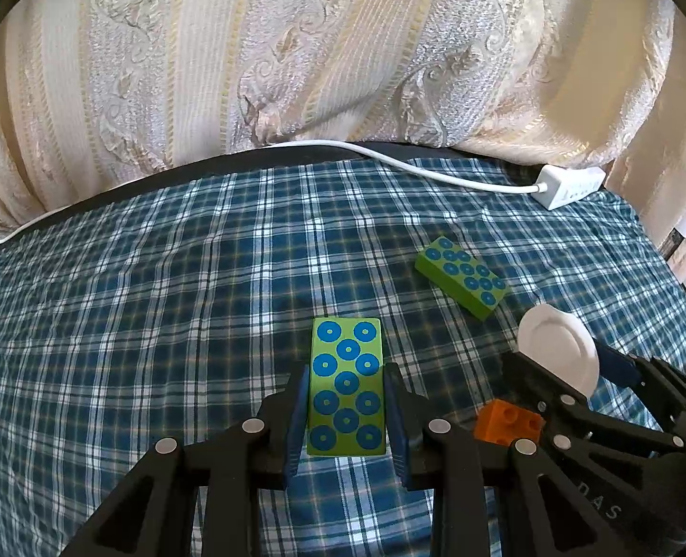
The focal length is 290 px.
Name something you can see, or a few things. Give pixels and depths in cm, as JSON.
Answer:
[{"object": "green rectangular blue-dotted block", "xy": [347, 385], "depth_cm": 10.9}]

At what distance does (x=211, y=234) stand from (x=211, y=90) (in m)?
0.15

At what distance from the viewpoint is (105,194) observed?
264 mm

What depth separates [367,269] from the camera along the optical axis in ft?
0.63

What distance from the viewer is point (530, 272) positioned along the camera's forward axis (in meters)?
0.20

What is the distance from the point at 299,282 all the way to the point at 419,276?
7.8 centimetres

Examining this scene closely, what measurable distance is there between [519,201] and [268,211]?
0.25 m

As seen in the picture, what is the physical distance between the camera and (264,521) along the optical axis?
94 millimetres

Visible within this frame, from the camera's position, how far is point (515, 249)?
213 millimetres

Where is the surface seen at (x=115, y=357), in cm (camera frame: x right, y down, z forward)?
(-14.6, 4.8, 14.0)

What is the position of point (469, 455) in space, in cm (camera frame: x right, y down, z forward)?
(3.3, 4.5, 6.0)

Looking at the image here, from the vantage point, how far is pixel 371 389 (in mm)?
108

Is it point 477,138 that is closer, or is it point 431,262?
point 431,262

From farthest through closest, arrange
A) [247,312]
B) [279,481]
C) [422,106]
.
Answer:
[422,106], [247,312], [279,481]

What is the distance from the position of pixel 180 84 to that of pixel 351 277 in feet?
0.83

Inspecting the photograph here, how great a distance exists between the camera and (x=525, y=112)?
0.26m

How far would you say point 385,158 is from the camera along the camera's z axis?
272 mm

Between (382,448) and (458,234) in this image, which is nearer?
(382,448)
